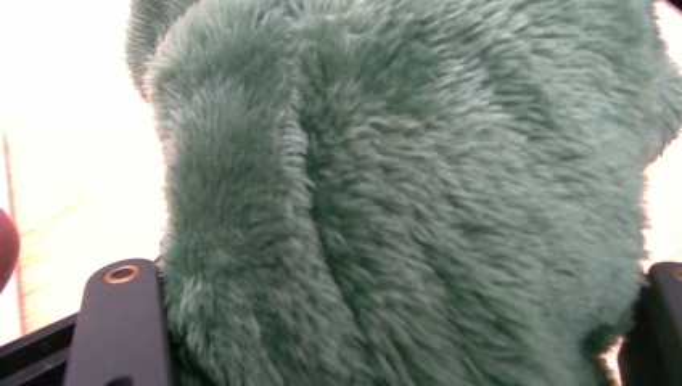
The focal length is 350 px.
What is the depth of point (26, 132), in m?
0.19
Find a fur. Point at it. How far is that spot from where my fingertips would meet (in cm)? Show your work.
Where the fingertips would meet: at (370, 216), depth ≈ 11.4 cm
Fur: at (402, 201), depth ≈ 5.5 cm
Forward = object depth − fingertip depth = 5.5 − 11.4 = -5.9 cm
Right of the fingertips ≈ 0.0 cm
Down from the fingertips ≈ -0.6 cm
Straight-line distance = √(forward² + right² + down²) = √((-5.9)² + 0.0² + (-0.6)²) = 5.9 cm
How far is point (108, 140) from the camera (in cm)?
18.8
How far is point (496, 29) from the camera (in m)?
0.06
